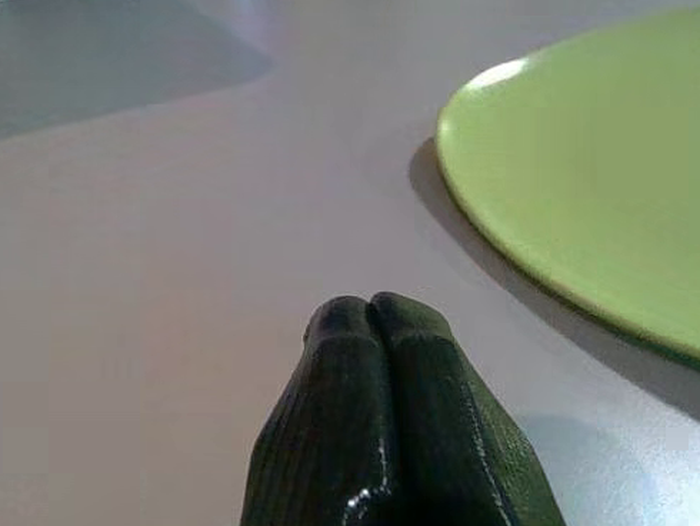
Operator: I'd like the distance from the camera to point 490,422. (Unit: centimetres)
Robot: 6.7 centimetres
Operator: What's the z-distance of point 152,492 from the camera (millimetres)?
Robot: 123 millimetres
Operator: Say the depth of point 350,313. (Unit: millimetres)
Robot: 93 millimetres
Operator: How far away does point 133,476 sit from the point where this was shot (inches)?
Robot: 5.0 inches
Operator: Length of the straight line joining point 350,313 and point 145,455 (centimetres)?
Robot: 7.0 centimetres
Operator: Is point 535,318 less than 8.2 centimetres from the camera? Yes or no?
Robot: No
